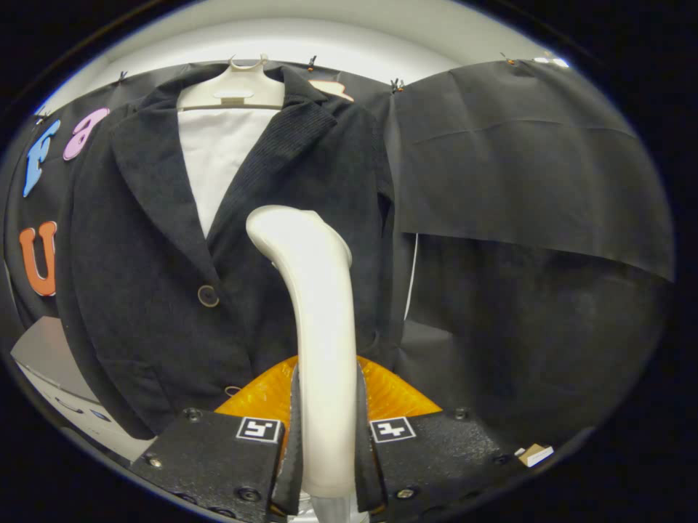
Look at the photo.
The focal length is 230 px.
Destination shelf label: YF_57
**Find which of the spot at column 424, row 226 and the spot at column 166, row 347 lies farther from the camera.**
The spot at column 424, row 226

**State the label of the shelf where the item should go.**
The item should go to the shelf labelled YF_57.

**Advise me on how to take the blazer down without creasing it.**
Lift it by its hanger.

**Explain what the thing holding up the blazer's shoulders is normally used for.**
A clothes hanger is used to hang clothes up so they keep their shape.

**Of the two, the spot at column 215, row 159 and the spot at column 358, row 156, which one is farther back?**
The spot at column 358, row 156

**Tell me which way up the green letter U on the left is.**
The letter U on the left is orange, not green, and it is upright with its open end at the top.

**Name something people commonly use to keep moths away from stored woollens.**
Cedar blocks or lavender sachets.

